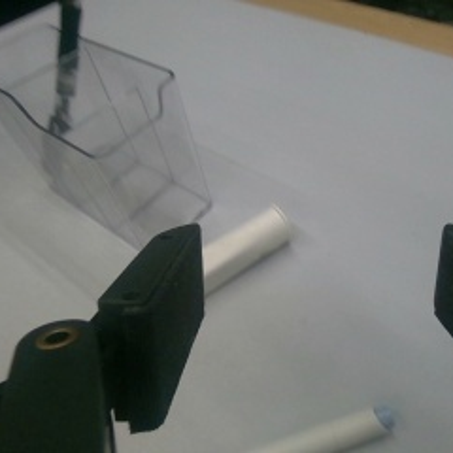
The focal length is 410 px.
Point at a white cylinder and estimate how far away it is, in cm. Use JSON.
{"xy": [231, 253], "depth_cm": 24.1}
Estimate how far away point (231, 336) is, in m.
0.229
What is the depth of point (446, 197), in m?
0.282
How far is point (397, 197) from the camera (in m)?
0.285
